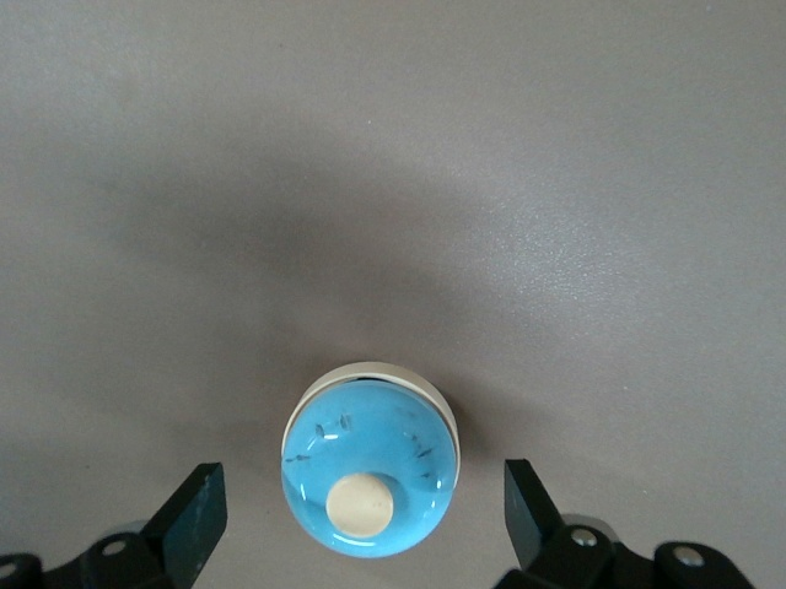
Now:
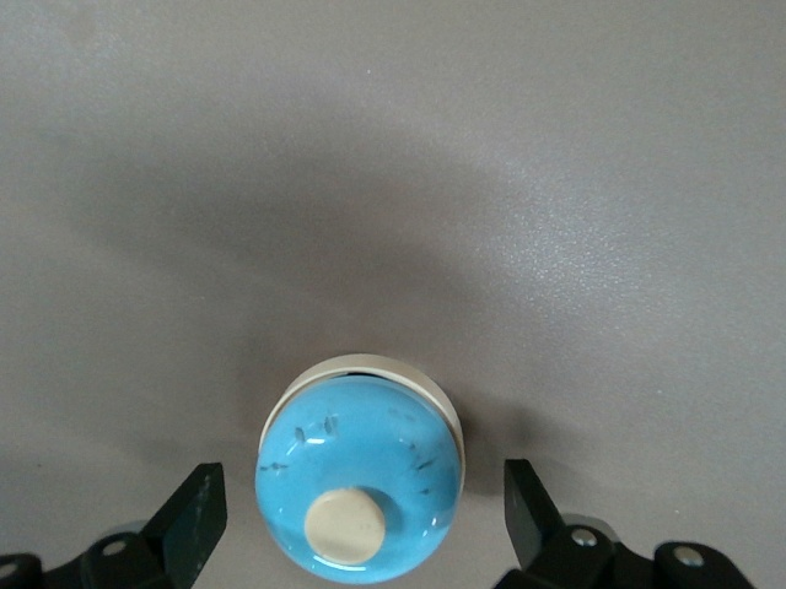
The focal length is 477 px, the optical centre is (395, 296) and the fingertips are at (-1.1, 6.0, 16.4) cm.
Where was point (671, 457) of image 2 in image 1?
[637, 444]
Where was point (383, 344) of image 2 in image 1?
[386, 351]
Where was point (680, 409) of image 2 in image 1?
[644, 402]
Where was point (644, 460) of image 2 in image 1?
[614, 447]
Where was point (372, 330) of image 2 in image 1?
[376, 339]
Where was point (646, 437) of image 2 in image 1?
[615, 427]
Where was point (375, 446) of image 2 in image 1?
[383, 439]
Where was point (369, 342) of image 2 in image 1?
[373, 349]
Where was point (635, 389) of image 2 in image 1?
[604, 386]
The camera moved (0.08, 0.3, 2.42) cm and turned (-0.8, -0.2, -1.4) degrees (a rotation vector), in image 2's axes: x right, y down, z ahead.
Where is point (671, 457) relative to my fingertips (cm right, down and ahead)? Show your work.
In image 1: (637, 444)
Lens distortion: small
With the camera's turn undone = (637, 444) rotated by (0.8, 0.2, 1.4) degrees = (634, 443)
Disparity in x = 634 − 671 = -37 px
Pixels from centre = 634 − 395 = 239 px
Depth = (focal length × move right − pixels from centre × move ahead) ÷ disparity = (477 × 0.08 − 239 × 2.42) ÷ (-37) = (38.16 − 578.38) ÷ (-37) = -540.22 ÷ (-37) = 14.6 cm
Right of the camera = (x − centre x) × depth ÷ focal length = (671 − 395) × 14.6 ÷ 477 = 8.4 cm
Down from the camera = (y − centre y) × depth ÷ focal length = (457 − 296) × 14.6 ÷ 477 = 4.9 cm
From the fingertips = (right, down, depth) − fingertips = (8.4, 4.9, 14.6) − (-1.1, 6.0, 16.4) = (9.5, -1.1, -1.8) cm
Would the fingertips close on that exact spot? no
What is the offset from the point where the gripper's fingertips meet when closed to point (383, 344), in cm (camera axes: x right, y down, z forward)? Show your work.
In image 1: (386, 351)
Lens distortion: small
With the camera's turn undone = (386, 351) rotated by (0.8, 0.2, 1.4) degrees = (386, 344)
Disparity in x = 386 − 383 = 3 px, too small to triangulate
Estimated depth ≈ 14.8 cm
Right of the camera = (x − centre x) × depth ÷ focal length = (383 − 395) × 14.8 ÷ 477 = -0.4 cm
Down from the camera = (y − centre y) × depth ÷ focal length = (344 − 296) × 14.8 ÷ 477 = 1.5 cm
From the fingertips = (right, down, depth) − fingertips = (-0.4, 1.5, 14.8) − (-1.1, 6.0, 16.4) = (0.7, -4.5, -1.6) cm
Would the fingertips close on that exact spot? no
